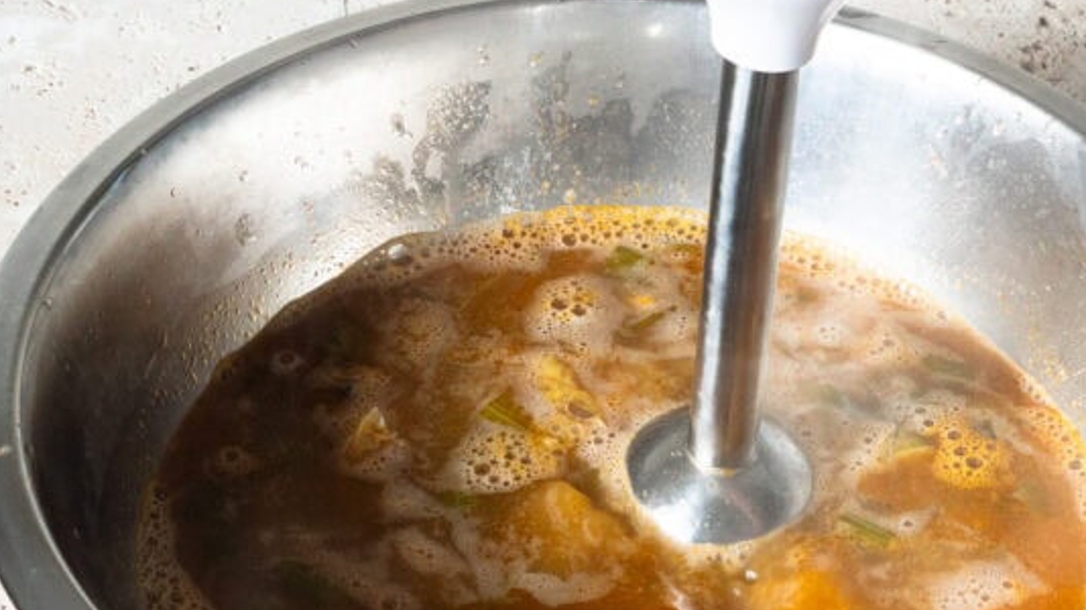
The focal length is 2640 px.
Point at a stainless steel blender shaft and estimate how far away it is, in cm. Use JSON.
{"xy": [733, 342], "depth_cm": 83.7}
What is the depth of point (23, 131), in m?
1.007
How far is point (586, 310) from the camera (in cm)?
97.1
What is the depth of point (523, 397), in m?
0.935
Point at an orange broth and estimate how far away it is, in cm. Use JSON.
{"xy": [537, 574], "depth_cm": 87.3}
